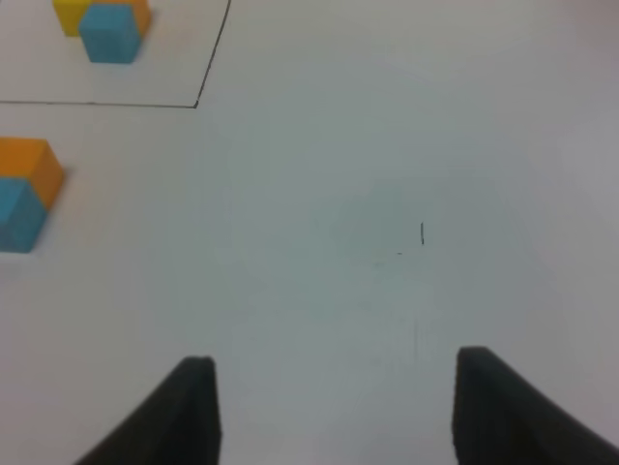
<question>The spot at (100, 284) — depth?</question>
<answer>around 42.0 centimeters</answer>
<question>Distance between the spot at (411, 81) and the spot at (100, 284) please</question>
<answer>around 33.1 centimeters</answer>
<question>Depth to the spot at (42, 48), please.</question>
<answer>around 59.3 centimeters</answer>
<question>For this image, determine the depth of the spot at (157, 405).</question>
<answer>around 9.6 centimeters</answer>
<question>Which one's further back, the spot at (579, 198) or the spot at (411, 81)?</question>
<answer>the spot at (411, 81)</answer>
